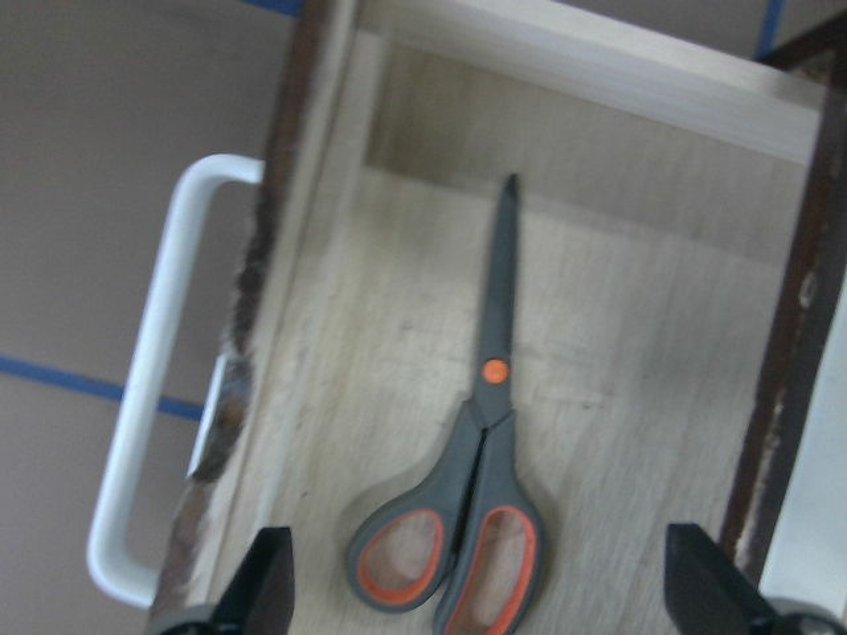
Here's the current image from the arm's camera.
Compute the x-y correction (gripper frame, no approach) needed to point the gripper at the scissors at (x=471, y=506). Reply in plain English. It's 0.6cm right and 3.0cm down.
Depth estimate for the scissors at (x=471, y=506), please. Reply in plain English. It's 25.6cm away.
